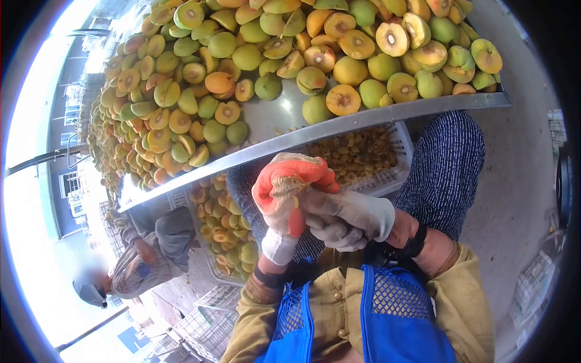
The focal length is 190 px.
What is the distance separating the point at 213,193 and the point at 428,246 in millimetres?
699

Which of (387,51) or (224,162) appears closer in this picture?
(387,51)

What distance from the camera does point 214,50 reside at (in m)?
0.255

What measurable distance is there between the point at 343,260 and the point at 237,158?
0.291m

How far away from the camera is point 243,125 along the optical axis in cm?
38.3

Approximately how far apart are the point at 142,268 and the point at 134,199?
14.12 inches

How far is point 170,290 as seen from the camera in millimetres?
1647

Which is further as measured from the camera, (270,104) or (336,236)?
(270,104)

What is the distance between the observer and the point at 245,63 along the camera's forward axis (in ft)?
0.972

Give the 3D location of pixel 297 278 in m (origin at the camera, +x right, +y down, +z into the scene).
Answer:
(0.017, 0.175, 0.329)

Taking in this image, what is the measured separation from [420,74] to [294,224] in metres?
0.318

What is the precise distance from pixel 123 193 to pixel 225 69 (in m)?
1.106

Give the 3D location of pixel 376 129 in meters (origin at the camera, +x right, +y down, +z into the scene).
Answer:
(0.308, -0.208, 0.580)

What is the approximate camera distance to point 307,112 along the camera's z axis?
30.9 centimetres

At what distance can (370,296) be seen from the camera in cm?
16.7

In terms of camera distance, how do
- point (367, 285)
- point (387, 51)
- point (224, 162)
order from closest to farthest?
point (367, 285) < point (387, 51) < point (224, 162)

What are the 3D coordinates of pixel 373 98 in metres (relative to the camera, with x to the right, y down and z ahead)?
(0.139, -0.147, 0.255)

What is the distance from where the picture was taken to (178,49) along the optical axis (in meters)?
0.252

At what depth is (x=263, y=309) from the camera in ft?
0.955

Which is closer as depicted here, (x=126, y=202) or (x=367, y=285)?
(x=367, y=285)

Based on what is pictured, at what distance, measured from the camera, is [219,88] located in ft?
1.073

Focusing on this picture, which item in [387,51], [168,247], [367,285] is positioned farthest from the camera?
[168,247]

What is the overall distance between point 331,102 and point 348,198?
0.548ft
